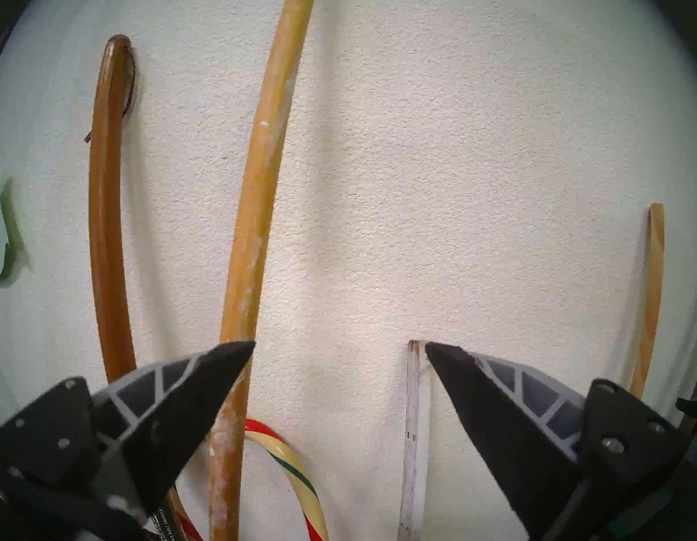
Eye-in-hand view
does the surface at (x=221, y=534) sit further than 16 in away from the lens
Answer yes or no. no
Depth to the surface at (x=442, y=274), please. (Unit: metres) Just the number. 0.298
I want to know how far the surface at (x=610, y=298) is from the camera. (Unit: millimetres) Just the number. 309
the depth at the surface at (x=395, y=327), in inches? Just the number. 12.1
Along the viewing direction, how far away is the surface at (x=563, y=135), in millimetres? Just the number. 273
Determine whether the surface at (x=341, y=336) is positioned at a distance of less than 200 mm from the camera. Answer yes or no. no
